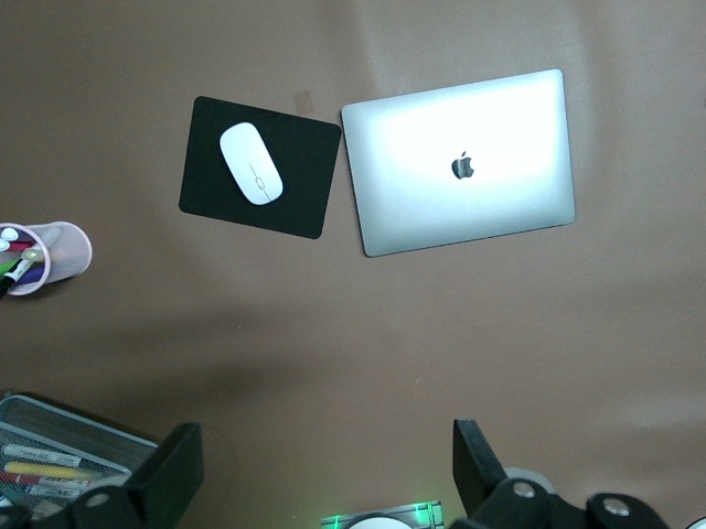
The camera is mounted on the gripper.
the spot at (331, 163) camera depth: 0.60 metres
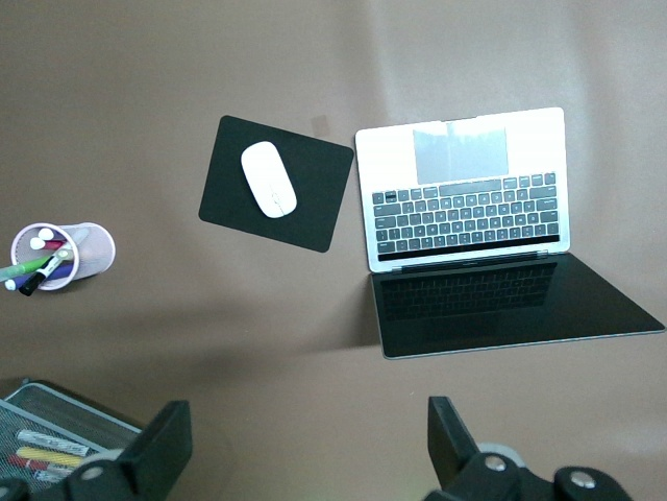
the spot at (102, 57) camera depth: 0.59 metres
